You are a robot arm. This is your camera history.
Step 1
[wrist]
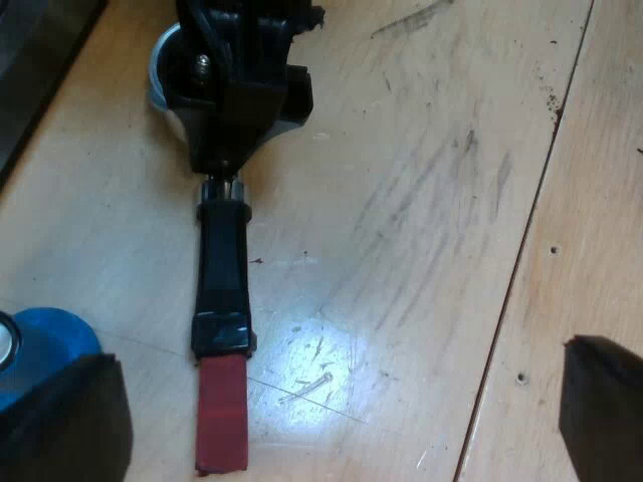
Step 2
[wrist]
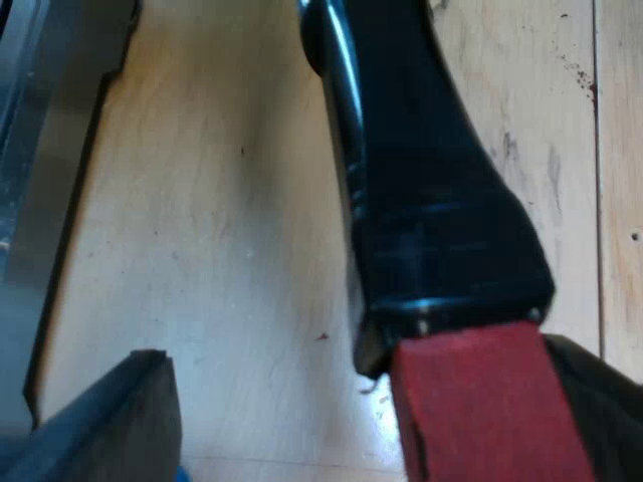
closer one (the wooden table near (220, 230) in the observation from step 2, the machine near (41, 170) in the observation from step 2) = machine
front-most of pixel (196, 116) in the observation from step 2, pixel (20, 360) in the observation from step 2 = pixel (20, 360) in the observation from step 2
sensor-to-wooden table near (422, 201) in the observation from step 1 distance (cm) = 32.2
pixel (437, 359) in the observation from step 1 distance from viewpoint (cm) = 29.8
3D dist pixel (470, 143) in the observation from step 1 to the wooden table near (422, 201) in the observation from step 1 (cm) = 4.6
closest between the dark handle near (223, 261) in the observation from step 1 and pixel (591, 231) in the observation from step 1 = dark handle near (223, 261) in the observation from step 1
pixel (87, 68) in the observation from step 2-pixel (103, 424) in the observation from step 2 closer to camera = pixel (103, 424) in the observation from step 2
